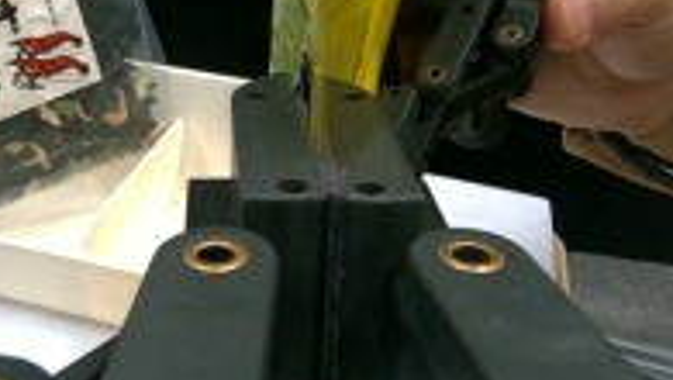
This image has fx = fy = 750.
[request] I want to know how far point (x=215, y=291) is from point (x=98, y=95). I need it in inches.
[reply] 14.5 inches
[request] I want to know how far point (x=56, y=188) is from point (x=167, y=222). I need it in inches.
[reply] 2.7 inches
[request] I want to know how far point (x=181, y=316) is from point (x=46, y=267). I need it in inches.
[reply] 12.6 inches
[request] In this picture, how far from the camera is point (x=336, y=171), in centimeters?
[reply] 9.3 centimeters
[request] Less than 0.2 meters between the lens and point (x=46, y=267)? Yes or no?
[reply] no
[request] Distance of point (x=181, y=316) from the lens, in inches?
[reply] 2.7 inches
